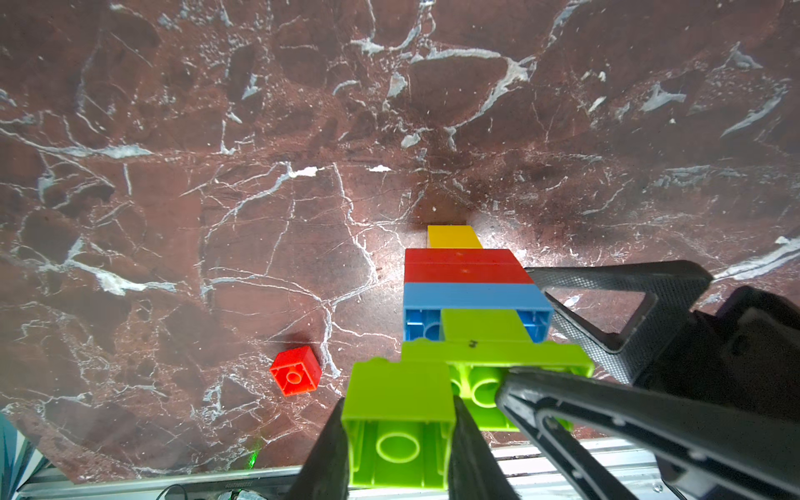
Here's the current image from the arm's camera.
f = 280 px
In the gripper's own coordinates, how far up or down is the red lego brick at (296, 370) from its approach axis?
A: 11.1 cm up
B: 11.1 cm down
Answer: B
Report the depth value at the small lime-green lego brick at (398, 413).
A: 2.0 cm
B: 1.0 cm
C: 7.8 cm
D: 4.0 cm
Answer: C
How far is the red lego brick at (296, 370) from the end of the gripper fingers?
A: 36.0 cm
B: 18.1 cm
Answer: B
